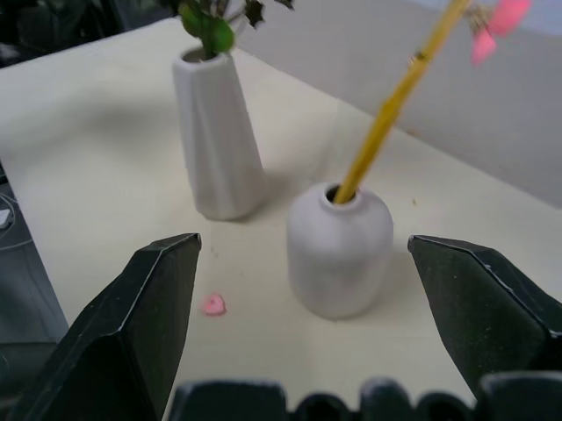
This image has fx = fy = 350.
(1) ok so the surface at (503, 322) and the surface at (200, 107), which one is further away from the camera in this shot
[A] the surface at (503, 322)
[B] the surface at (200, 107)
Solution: B
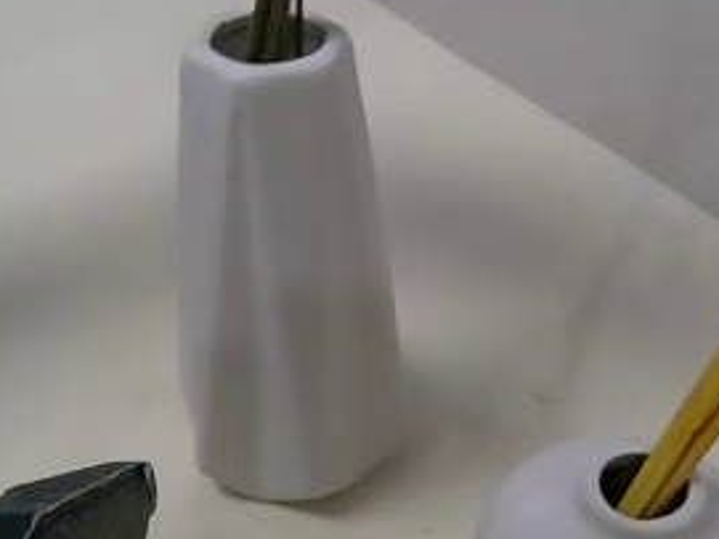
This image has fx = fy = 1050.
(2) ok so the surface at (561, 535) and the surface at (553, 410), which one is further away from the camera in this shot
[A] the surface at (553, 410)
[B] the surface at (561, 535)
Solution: A
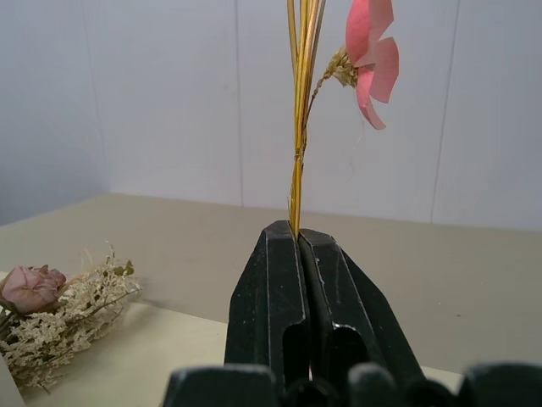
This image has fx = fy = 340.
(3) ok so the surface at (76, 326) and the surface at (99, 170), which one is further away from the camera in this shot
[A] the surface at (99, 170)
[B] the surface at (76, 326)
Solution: A
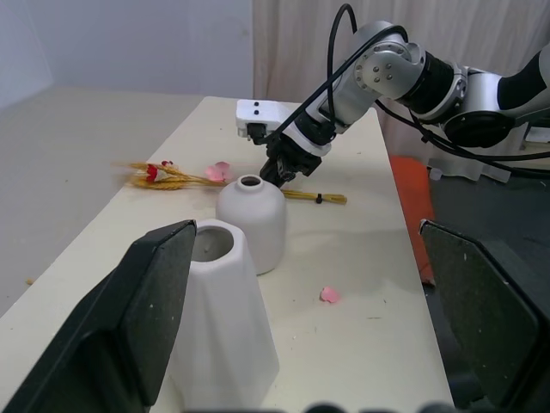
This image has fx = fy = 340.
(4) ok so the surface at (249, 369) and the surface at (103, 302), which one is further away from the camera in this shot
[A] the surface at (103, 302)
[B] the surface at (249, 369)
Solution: B
